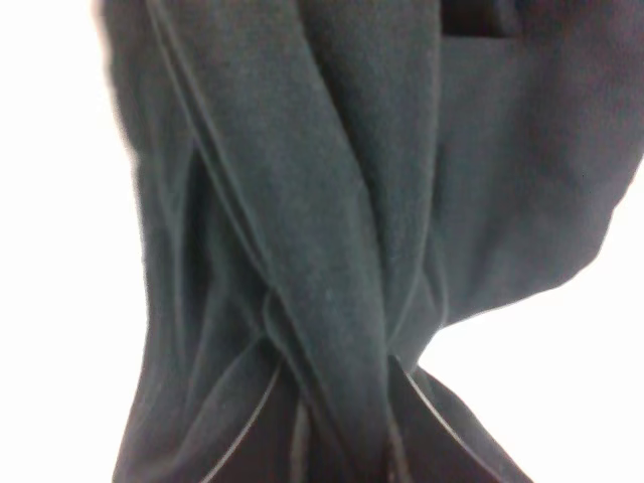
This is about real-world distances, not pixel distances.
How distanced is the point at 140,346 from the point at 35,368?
38 millimetres

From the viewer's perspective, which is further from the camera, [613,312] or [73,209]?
[613,312]

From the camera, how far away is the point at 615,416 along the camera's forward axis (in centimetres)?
32.1

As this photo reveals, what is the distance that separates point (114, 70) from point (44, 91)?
24mm

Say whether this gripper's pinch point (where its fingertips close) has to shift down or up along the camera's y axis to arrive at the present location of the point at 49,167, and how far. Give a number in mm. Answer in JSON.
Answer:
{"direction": "up", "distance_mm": 56}

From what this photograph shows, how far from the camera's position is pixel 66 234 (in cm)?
22.7

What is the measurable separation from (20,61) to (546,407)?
0.274 metres

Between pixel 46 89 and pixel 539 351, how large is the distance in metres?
0.242

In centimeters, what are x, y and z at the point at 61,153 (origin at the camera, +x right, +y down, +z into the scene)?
(-9.3, -3.2, 22.0)

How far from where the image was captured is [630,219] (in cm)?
29.3

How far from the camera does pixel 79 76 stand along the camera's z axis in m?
0.216

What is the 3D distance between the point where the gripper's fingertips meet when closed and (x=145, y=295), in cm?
14.0

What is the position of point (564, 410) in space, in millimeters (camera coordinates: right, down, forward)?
(120, 84, 311)

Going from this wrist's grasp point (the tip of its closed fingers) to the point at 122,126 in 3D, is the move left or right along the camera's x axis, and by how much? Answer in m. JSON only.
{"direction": "left", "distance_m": 0.075}

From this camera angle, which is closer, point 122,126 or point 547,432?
point 547,432

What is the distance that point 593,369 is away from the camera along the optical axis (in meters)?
0.310

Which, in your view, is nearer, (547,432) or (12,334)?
(547,432)

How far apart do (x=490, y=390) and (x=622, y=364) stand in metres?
0.252

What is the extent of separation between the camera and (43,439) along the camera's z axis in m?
0.242

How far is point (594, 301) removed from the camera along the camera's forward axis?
0.300m

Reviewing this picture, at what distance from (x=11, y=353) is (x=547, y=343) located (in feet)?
0.771

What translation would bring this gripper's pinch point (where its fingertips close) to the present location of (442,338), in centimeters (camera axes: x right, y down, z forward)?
(5.2, 1.5, 16.4)

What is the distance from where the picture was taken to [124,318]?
240 mm

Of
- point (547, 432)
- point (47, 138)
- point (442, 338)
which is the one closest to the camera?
point (547, 432)

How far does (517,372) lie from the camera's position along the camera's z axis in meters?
0.298

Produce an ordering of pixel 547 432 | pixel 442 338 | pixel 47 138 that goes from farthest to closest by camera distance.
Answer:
pixel 442 338 → pixel 47 138 → pixel 547 432

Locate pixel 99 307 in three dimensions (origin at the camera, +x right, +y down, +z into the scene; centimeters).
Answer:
(-8.6, 2.5, 23.6)
